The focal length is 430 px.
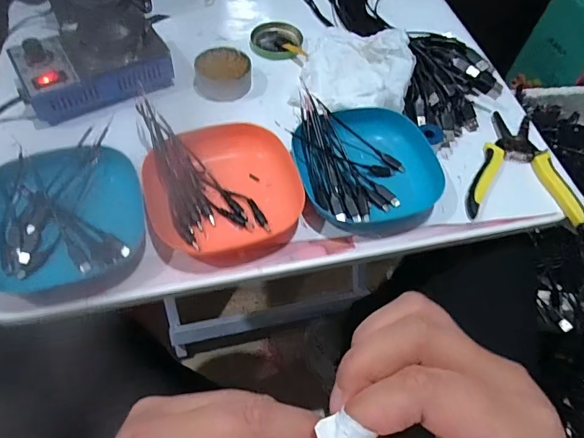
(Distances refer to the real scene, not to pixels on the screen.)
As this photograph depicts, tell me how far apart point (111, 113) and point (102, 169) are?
0.293 feet

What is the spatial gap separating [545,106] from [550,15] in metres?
0.184

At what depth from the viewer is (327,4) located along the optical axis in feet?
1.967

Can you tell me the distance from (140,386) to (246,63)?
46.5cm

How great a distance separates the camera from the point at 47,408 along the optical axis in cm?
51.8

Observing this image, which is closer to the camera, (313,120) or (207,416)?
(207,416)

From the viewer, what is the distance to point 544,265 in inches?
24.37

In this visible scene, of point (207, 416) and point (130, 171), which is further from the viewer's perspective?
point (130, 171)

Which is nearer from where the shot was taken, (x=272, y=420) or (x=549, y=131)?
(x=272, y=420)

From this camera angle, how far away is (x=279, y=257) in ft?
1.270

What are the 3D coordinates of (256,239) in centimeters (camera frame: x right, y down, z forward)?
(-3.3, 1.9, 39.0)

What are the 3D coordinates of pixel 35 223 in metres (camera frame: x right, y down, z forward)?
(-0.230, 0.004, 0.381)

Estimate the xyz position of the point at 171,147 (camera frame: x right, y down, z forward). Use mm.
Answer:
(-118, -70, 414)

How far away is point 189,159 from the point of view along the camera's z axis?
1.371 feet

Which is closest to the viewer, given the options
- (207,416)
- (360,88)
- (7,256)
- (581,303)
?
(207,416)

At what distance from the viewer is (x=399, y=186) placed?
1.404 ft

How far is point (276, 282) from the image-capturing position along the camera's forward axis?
90.2 centimetres

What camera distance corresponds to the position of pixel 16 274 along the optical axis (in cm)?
35.1

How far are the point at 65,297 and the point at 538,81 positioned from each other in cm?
91.9

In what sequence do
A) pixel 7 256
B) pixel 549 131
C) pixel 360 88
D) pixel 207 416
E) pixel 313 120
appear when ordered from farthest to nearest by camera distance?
pixel 549 131 > pixel 360 88 > pixel 313 120 > pixel 7 256 > pixel 207 416

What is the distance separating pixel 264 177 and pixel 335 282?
529mm

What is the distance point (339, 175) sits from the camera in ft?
1.401

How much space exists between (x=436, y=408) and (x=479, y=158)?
1.234 ft
